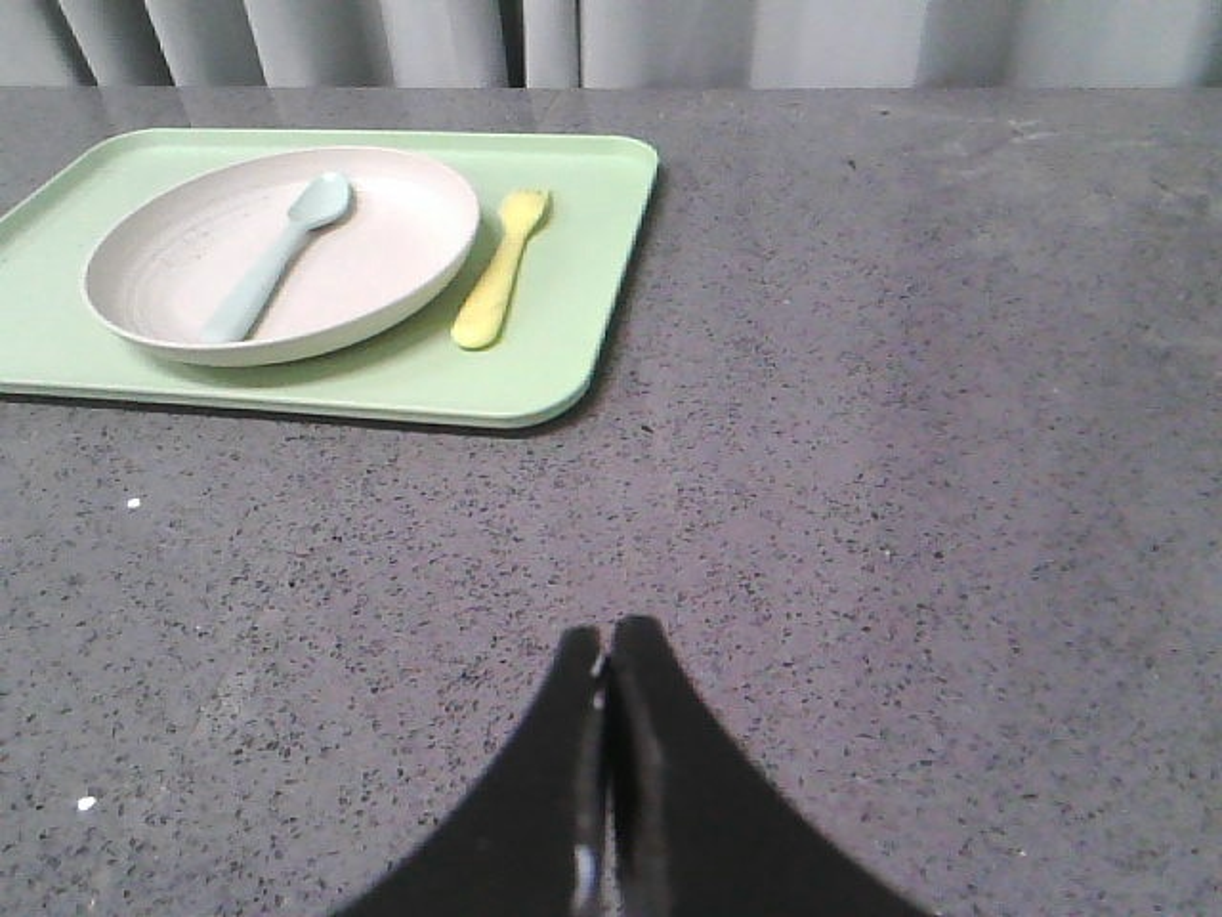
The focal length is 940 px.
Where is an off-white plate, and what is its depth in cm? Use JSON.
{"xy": [163, 268], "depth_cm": 50.1}
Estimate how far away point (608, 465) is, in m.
0.380
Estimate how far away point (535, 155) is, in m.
0.588
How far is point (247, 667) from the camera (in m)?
0.319
